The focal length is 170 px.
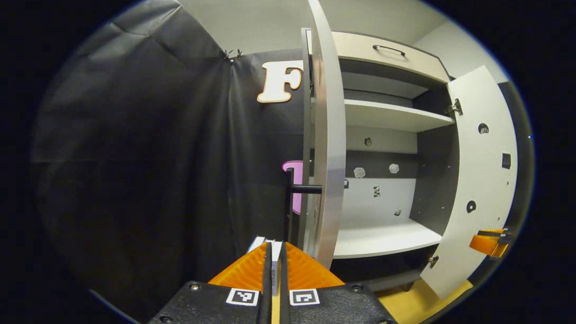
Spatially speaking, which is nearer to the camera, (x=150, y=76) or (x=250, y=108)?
(x=150, y=76)

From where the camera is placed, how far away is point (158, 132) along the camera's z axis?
422mm

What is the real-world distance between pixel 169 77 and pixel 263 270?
2.202ft

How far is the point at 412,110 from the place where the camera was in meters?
0.31

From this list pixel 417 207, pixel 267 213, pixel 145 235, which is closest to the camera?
pixel 145 235

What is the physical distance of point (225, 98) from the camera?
76.6cm

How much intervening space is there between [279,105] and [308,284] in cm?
79.3

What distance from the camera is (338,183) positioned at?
12.1cm

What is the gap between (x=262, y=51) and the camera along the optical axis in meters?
0.80

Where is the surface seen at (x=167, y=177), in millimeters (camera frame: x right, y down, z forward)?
(-401, 55, 463)

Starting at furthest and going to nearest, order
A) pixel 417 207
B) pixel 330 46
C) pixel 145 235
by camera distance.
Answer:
pixel 417 207 → pixel 145 235 → pixel 330 46

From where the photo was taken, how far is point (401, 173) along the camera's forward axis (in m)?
0.55

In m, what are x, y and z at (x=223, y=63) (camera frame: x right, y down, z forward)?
(-0.350, -0.636, 0.753)

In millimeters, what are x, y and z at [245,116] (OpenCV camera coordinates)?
(-200, -247, 771)

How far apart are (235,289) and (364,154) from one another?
59.7cm

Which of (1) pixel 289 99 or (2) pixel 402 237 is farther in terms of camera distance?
(1) pixel 289 99

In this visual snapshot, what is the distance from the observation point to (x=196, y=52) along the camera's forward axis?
523 millimetres

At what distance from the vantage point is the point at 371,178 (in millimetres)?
561

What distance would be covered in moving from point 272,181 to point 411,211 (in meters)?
0.63

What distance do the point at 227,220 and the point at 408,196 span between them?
0.84 meters

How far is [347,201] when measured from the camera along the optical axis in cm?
56.8

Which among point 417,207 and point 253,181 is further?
point 253,181

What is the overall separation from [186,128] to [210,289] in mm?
647
